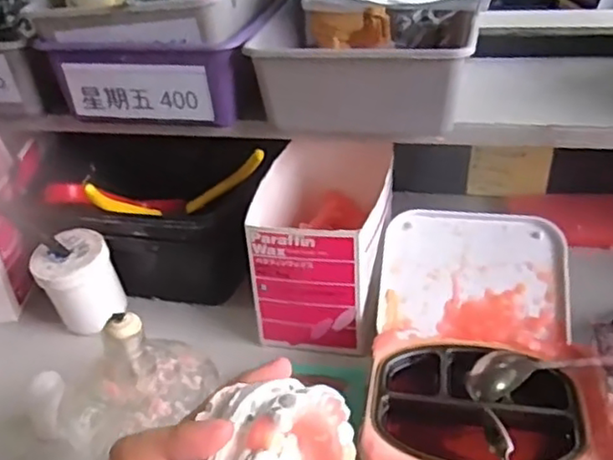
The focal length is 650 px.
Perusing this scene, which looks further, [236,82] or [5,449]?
[236,82]

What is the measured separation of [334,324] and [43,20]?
306 mm

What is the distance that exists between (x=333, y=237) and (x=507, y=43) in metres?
0.288

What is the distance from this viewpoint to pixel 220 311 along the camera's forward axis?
53.5 centimetres

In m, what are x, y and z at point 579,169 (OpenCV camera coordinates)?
(0.268, -0.059, 0.647)

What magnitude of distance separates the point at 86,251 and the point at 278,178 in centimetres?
15.8

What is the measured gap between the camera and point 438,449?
36.0 centimetres

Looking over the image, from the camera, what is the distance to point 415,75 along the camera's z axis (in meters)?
0.454

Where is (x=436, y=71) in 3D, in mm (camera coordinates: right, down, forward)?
(88, -107, 448)

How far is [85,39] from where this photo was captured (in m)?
0.485

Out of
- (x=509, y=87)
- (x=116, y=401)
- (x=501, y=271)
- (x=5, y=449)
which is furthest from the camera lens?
(x=509, y=87)

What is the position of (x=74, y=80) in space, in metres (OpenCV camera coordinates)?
(-0.179, -0.114, 0.505)

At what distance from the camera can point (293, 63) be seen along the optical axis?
46.7 centimetres

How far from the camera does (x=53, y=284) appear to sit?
475mm

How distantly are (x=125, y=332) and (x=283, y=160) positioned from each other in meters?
0.229

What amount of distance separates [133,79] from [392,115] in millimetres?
196

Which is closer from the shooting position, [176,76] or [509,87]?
[176,76]

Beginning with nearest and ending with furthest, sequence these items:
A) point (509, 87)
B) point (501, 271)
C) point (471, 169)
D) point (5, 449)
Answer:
point (5, 449) → point (501, 271) → point (509, 87) → point (471, 169)

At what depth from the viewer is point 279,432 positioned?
0.226 metres

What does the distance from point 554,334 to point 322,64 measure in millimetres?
243

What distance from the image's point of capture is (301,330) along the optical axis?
47.5 centimetres

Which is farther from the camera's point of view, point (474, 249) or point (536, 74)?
point (536, 74)

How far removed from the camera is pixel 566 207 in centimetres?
63.9
